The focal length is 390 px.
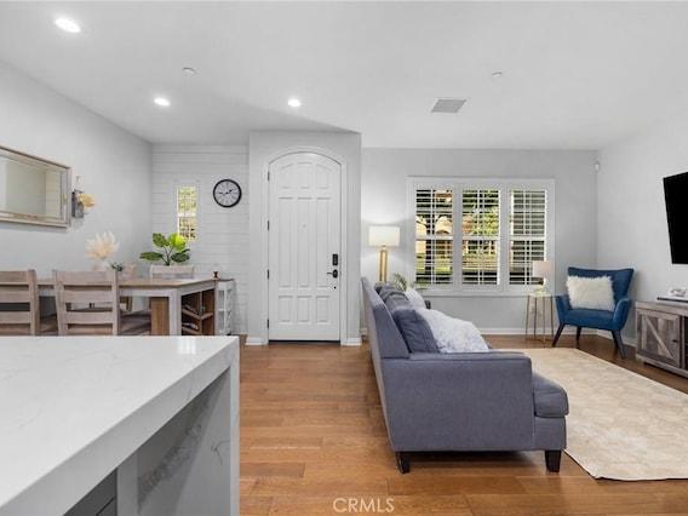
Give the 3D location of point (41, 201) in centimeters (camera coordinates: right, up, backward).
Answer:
(-276, 52, -365)

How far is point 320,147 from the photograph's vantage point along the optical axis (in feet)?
16.2

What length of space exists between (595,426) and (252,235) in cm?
398

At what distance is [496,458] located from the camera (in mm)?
2165

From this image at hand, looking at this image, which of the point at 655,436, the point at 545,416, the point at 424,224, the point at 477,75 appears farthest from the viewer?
the point at 424,224

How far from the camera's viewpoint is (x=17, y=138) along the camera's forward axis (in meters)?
3.41

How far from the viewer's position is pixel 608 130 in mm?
4647

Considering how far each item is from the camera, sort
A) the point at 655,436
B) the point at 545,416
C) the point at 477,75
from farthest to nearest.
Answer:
the point at 477,75, the point at 655,436, the point at 545,416

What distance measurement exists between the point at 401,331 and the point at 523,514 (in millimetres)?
1003

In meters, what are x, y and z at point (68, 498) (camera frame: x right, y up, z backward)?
(-0.29, -0.25, -0.41)

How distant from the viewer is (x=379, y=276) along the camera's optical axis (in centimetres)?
537

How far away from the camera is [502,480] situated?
1.96 metres

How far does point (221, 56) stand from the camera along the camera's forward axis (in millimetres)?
3093

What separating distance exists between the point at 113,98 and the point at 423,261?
165 inches

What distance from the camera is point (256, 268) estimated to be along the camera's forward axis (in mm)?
4964

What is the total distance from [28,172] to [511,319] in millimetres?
5839

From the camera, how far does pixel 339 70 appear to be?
3.27 m

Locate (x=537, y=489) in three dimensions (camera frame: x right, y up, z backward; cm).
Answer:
(95, -114, -188)

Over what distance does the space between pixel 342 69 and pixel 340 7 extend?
2.62ft

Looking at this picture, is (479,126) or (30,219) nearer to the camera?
(30,219)

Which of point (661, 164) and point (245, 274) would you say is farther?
point (245, 274)

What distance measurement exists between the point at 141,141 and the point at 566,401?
566 centimetres

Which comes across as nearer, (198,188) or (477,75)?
(477,75)
